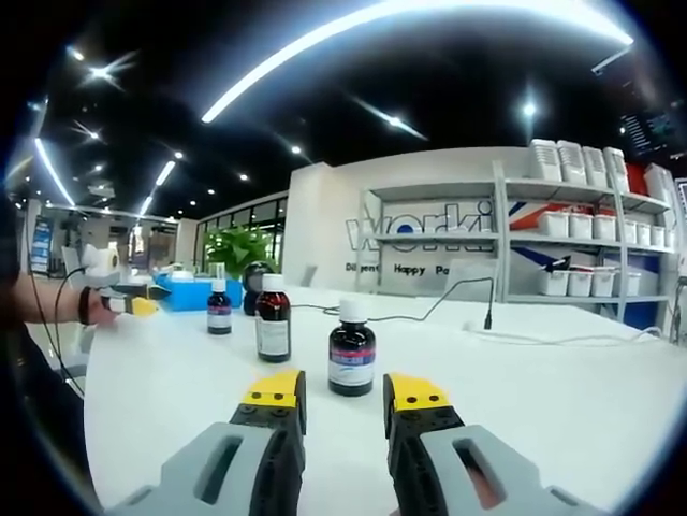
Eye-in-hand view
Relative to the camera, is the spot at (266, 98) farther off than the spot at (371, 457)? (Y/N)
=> Y
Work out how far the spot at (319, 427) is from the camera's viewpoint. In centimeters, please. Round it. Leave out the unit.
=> 14
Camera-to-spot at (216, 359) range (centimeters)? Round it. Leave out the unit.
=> 24
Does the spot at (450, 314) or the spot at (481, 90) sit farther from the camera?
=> spot at (481, 90)
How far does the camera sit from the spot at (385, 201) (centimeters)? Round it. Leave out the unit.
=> 292
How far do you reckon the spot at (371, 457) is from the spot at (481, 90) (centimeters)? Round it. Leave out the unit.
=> 304
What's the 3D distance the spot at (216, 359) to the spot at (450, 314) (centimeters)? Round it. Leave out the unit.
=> 66
